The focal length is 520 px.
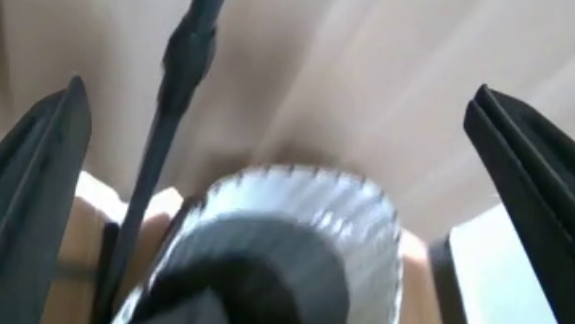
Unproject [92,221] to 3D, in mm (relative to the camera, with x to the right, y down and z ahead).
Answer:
(-379, 116, 1004)

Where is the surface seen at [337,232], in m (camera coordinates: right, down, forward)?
(0.082, 0.116, 0.892)

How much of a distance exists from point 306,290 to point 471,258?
402 mm

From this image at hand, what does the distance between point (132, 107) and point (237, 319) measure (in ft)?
1.53

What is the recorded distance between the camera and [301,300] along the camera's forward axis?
981mm

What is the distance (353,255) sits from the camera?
2.876 feet

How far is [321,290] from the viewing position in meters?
0.94

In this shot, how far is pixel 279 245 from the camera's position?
0.96m

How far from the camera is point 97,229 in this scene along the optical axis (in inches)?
39.44

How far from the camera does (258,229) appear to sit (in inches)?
36.72

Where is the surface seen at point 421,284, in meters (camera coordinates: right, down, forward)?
(0.302, 0.276, 1.244)

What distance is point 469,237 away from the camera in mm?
1160

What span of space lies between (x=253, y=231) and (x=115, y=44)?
41.6 cm

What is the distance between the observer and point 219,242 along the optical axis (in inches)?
36.73

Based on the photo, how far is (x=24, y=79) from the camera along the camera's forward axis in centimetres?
73.4
